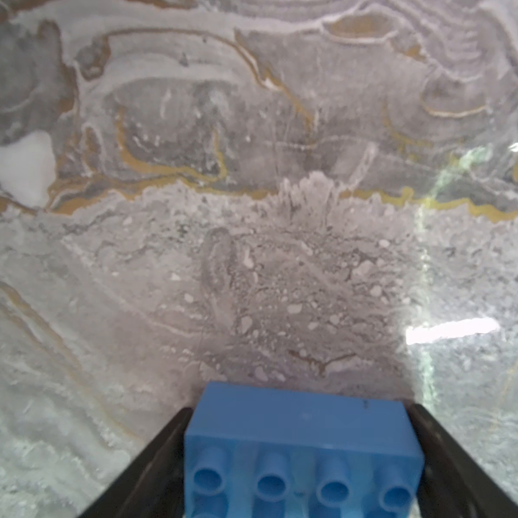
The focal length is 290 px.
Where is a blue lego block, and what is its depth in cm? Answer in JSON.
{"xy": [286, 454], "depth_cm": 7.5}
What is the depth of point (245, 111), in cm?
7.3
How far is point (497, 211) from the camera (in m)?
0.08
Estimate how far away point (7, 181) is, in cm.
7.7
